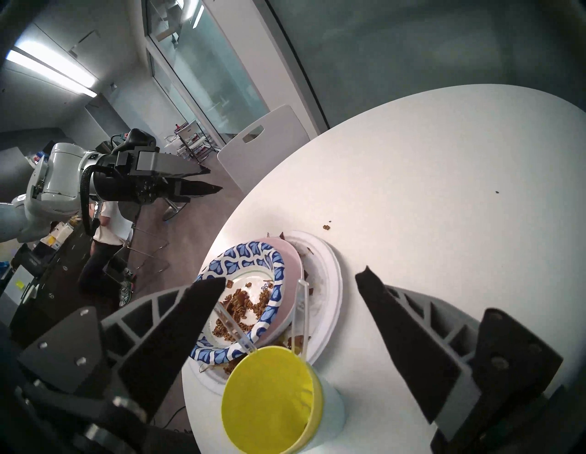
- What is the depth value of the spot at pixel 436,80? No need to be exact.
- 26 inches.
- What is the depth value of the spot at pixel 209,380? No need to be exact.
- 10 inches.
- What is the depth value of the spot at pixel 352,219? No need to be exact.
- 14 inches.
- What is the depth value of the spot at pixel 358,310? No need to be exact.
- 10 inches.
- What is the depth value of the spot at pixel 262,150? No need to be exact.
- 43 inches.
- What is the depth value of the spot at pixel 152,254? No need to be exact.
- 108 inches.
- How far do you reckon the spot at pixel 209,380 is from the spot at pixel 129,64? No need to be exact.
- 262 inches.
